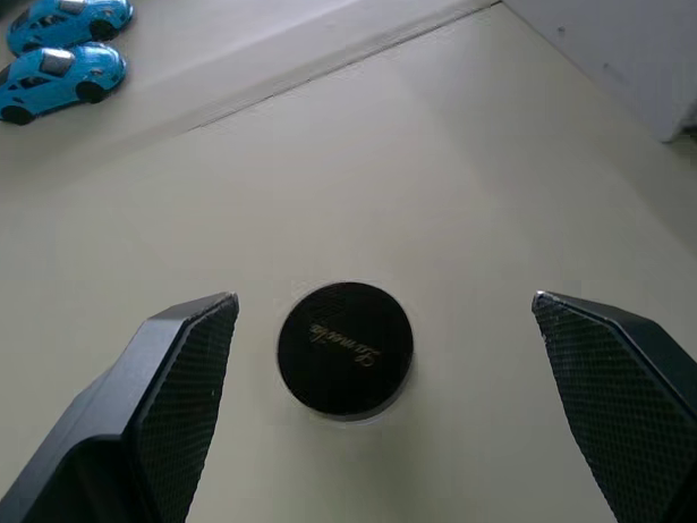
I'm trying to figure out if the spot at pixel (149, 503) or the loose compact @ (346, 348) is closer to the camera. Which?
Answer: the spot at pixel (149, 503)
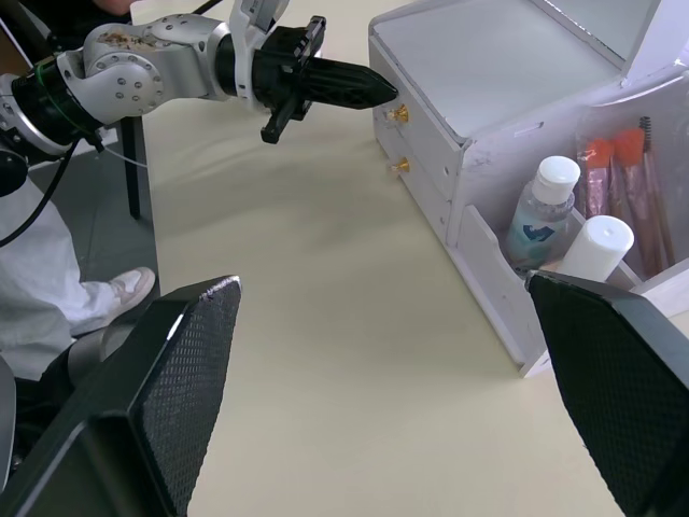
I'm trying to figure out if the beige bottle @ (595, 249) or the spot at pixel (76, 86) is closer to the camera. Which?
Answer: the beige bottle @ (595, 249)
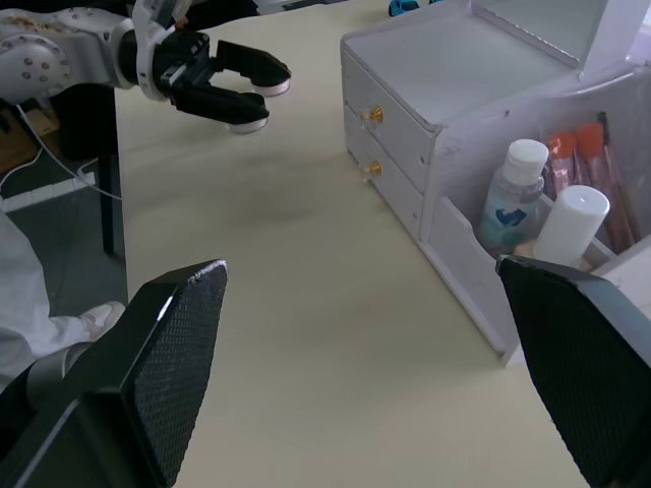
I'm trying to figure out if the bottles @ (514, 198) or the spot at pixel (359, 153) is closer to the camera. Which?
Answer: the bottles @ (514, 198)
